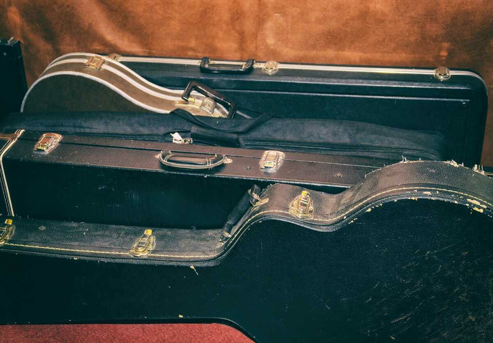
Who is nearer to the camera, pixel [97, 95] or the case handle at [192, 160]? The case handle at [192, 160] is closer.
Is pixel [148, 40] more in the foreground than pixel [200, 190]? No.
Estimate how far from the lens pixel [234, 244] is. Approximately 1.43 metres.
how far away is the case handle at [192, 160] from pixel [200, 190] Best guess: 0.06 metres.
